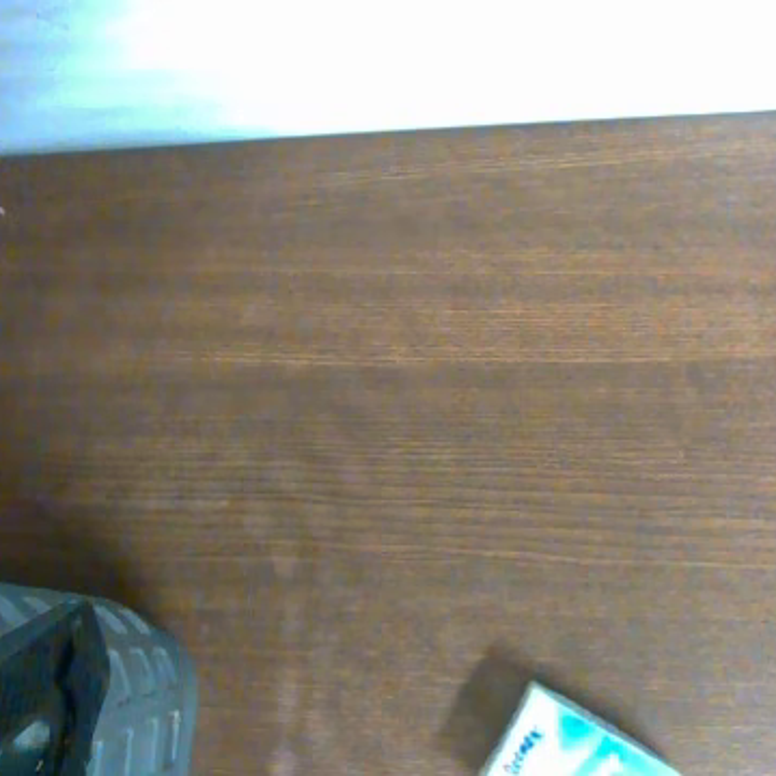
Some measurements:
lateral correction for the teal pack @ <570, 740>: right
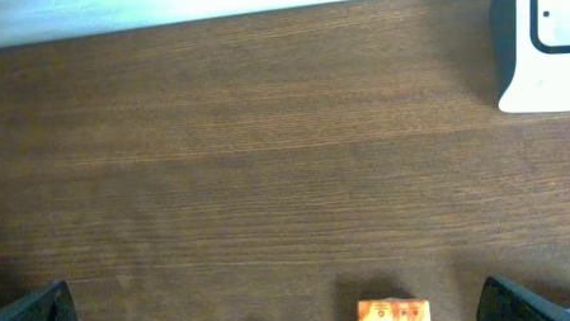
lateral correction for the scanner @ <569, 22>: right
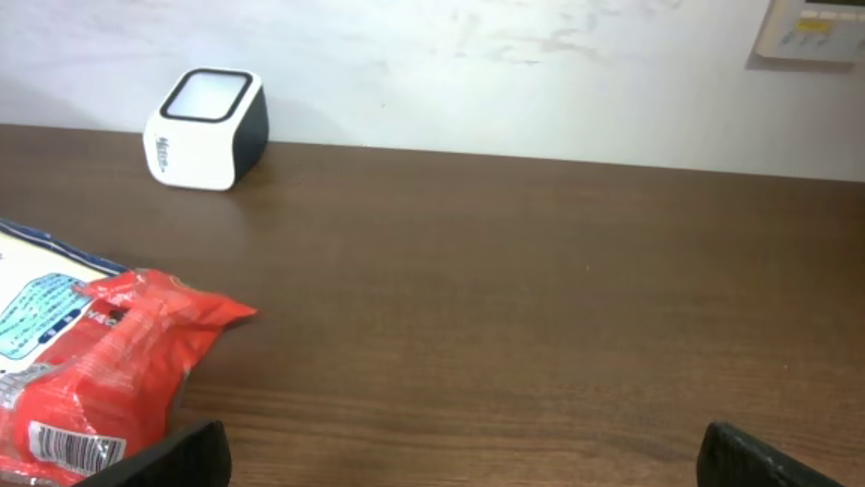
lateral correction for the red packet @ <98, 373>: left
